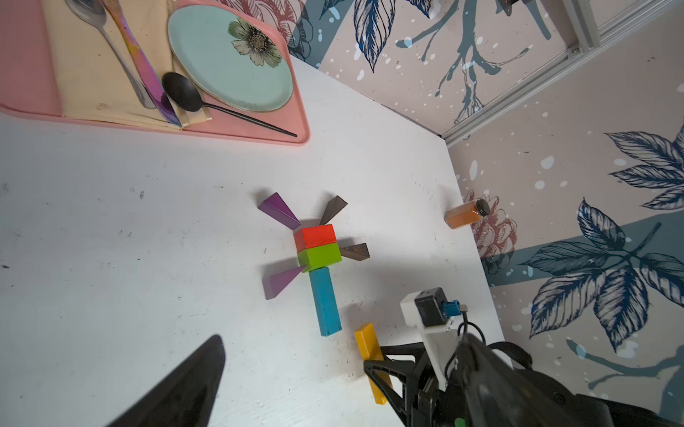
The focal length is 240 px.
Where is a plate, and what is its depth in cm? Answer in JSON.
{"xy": [231, 58], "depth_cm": 41.7}
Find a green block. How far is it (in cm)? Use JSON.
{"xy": [319, 257], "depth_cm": 36.5}
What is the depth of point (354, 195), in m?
0.500
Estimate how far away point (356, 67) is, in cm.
62.1
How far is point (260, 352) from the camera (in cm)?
30.1
